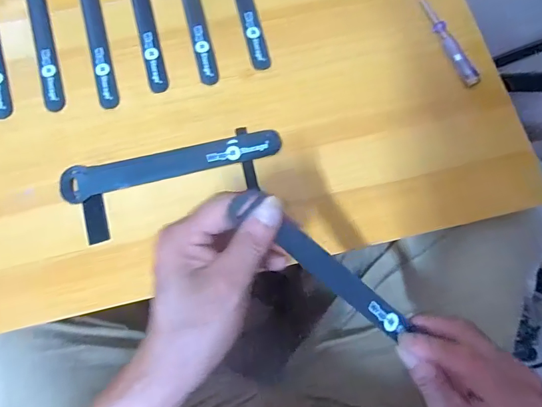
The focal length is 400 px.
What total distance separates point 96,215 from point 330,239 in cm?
21.0

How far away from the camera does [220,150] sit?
0.366m

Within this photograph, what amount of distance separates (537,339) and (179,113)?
0.806m

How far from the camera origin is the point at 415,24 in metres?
0.402

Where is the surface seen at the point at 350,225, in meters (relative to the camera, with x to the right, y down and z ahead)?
(0.071, 0.018, 0.370)

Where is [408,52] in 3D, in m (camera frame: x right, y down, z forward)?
(0.137, -0.152, 0.395)

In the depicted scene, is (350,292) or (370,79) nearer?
(350,292)

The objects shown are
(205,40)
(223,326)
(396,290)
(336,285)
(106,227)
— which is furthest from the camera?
(396,290)

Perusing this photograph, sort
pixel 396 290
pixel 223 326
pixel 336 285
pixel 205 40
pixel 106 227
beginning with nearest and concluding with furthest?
pixel 223 326
pixel 336 285
pixel 106 227
pixel 205 40
pixel 396 290

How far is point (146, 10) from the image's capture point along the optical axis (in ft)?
1.274

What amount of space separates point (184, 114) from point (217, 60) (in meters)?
0.066

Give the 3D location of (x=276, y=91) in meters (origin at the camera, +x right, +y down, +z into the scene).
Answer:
(0.005, -0.110, 0.382)

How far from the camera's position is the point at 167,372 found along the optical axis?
0.242m

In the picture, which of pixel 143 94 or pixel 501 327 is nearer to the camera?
pixel 143 94

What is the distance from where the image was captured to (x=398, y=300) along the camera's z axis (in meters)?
0.446

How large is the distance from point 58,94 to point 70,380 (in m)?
0.276

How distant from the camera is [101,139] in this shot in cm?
36.2

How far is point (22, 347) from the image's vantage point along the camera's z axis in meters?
0.369

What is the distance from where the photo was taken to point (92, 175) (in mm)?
356

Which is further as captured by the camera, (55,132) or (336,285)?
(55,132)

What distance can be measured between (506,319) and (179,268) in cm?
33.3

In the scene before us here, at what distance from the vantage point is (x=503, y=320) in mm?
412

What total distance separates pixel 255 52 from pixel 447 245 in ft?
0.894
